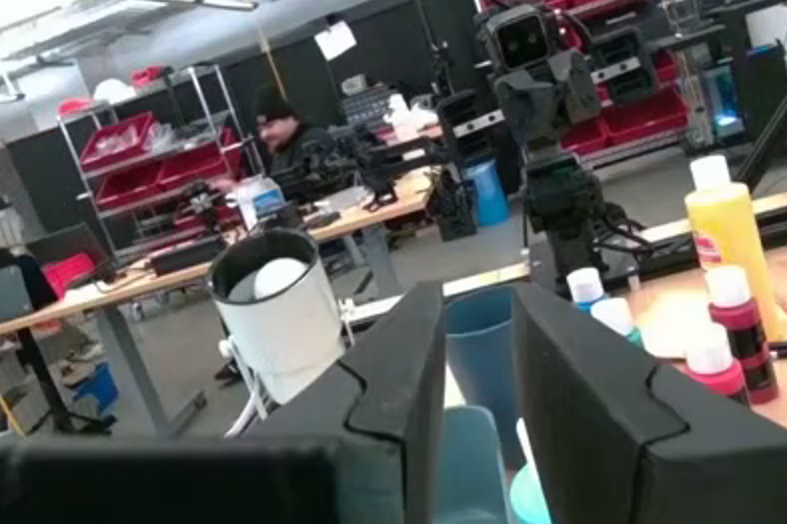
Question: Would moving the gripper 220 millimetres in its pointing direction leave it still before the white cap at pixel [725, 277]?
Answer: yep

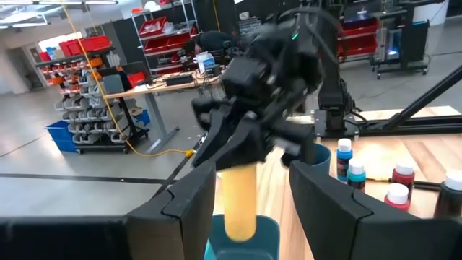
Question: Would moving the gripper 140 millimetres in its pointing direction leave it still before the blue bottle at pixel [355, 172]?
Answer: yep

